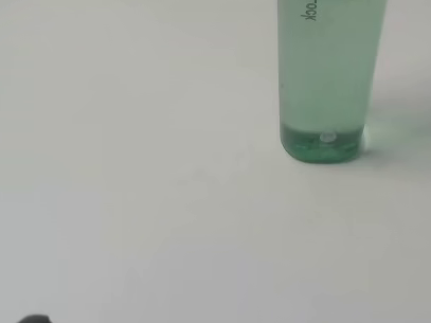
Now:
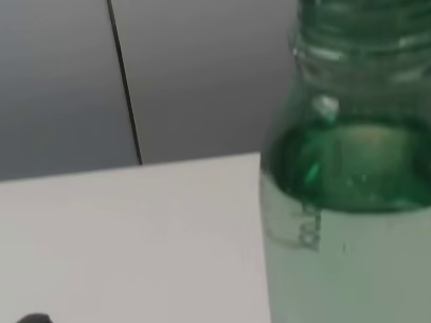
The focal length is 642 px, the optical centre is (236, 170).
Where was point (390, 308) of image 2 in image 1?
[341, 43]
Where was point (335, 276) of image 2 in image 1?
[314, 25]
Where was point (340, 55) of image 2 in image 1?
out of view
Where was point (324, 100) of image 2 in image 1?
out of view
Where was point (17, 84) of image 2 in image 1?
out of view
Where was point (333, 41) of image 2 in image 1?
out of view
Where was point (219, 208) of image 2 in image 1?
out of view
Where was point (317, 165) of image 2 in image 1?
out of view
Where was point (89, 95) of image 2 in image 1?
out of view
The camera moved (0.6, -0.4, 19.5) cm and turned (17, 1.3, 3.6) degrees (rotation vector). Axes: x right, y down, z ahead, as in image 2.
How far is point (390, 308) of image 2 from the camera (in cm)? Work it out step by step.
In image 1: (341, 43)
Lens distortion: small
Corrected for the turn = (341, 43) rotated by (-17, -1.3, -3.6) degrees = (322, 230)
Shift in y = 230 - 308 = -78 px
Pixels from centre = 230 - 170 = 60 px
Depth = (focal length * move down - pixels from centre * move ahead) / shift = (642 * (-0.4) - 60 * 19.5) / (-78) = (-256.8 - 1170) / (-78) = -1426.8 / (-78) = 18.3 cm
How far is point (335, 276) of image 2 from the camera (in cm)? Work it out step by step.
In image 1: (314, 25)
Lens distortion: small
Corrected for the turn = (314, 25) rotated by (-17, -1.3, -3.6) degrees = (294, 214)
Shift in y = 214 - 276 = -62 px
Pixels from centre = 214 - 170 = 44 px
Depth = (focal length * move down - pixels from centre * move ahead) / shift = (642 * (-0.4) - 44 * 19.5) / (-62) = (-256.8 - 858) / (-62) = -1114.8 / (-62) = 18.0 cm
